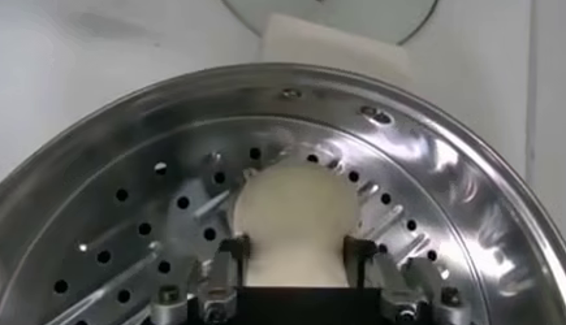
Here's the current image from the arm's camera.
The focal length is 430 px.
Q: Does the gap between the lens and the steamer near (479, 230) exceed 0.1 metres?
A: yep
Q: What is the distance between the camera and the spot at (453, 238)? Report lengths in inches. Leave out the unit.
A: 10.3
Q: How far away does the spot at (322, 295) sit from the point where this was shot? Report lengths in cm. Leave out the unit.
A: 16.1
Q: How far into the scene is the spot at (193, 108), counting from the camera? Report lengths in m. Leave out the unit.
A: 0.198
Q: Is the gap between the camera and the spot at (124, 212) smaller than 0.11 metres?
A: nope
